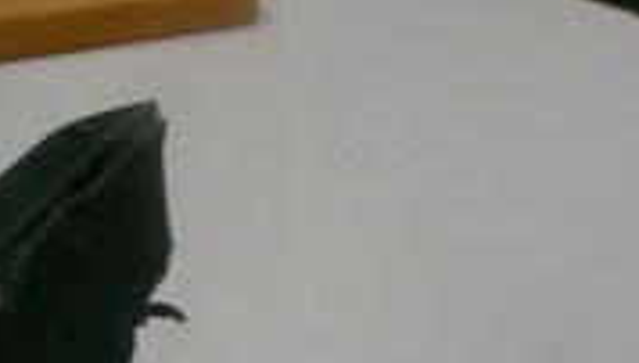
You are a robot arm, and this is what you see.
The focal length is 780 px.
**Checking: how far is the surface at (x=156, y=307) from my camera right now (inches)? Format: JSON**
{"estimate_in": 10.7}

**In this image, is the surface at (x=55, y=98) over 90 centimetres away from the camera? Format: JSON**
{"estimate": false}

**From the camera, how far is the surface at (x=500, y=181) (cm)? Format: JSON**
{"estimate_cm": 33.6}

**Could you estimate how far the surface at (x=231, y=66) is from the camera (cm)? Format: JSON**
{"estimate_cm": 41.7}

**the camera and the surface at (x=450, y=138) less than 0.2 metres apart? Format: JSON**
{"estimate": false}

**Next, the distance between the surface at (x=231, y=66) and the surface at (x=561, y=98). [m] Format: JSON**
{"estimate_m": 0.175}

